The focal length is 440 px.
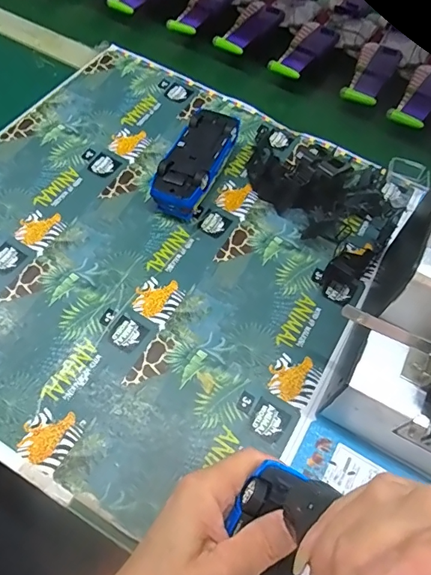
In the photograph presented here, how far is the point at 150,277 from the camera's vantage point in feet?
1.371

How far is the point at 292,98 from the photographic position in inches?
23.73

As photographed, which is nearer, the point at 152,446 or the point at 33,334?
the point at 152,446

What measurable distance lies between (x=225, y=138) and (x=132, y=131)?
0.124m

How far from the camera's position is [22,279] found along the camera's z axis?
0.409 metres

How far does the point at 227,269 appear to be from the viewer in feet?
1.411

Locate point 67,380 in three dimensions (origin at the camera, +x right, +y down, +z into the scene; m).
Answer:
(-0.122, 0.077, 0.365)

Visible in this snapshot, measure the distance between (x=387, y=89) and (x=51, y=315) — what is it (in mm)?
507

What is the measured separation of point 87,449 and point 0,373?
0.100 metres

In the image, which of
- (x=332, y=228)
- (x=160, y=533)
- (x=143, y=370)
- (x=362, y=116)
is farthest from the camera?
(x=362, y=116)

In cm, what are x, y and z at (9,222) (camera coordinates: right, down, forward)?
(-20.4, -6.4, 43.9)

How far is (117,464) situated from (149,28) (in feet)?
1.890

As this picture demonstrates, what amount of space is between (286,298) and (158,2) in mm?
484

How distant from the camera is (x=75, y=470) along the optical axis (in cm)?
33.3

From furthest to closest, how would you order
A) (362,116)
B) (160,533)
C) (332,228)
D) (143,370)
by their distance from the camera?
(362,116), (332,228), (143,370), (160,533)

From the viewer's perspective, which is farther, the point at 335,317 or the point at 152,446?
the point at 335,317

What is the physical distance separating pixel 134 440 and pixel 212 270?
0.169m

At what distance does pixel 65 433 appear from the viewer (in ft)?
1.133

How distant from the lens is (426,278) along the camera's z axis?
0.875 feet

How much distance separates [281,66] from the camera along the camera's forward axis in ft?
1.807

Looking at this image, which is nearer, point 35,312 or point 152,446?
point 152,446

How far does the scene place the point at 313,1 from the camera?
0.643m

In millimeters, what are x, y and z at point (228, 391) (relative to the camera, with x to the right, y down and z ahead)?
(11, 87, 370)
